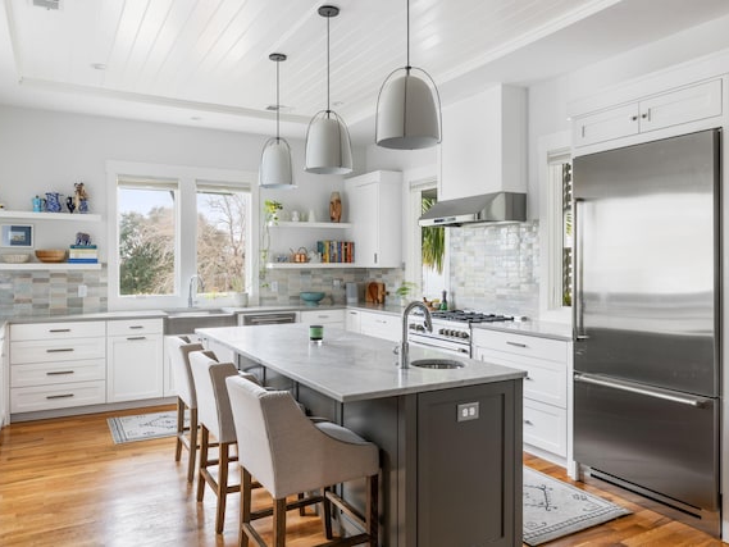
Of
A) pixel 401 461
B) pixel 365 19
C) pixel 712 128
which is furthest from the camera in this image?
pixel 365 19

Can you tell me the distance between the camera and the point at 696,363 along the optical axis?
2810 mm

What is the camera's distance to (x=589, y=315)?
3.32m

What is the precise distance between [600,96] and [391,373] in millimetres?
2076

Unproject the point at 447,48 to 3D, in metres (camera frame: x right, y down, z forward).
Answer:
(0.57, -1.54, 3.92)

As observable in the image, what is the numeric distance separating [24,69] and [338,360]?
3.54 meters

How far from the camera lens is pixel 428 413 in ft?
7.52

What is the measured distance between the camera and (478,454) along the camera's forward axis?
2.43 m

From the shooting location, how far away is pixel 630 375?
3106 millimetres

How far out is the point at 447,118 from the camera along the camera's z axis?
198 inches

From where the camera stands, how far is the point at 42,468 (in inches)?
148

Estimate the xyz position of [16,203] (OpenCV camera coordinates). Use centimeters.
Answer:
(-315, -64, 517)

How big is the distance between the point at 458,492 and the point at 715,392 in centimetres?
139

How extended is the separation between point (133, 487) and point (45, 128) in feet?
11.7

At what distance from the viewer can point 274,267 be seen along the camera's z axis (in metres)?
6.16

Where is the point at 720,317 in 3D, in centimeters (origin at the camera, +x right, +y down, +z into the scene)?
(170, 21, 274)

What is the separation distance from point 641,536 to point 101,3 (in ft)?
13.2

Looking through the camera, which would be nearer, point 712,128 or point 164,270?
point 712,128

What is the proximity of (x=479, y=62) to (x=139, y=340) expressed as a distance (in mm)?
3730

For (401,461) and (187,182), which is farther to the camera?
(187,182)

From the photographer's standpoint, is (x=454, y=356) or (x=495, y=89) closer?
(x=454, y=356)

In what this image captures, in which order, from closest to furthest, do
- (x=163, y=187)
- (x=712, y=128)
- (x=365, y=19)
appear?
(x=712, y=128), (x=365, y=19), (x=163, y=187)

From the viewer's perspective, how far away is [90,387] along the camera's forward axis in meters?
5.01
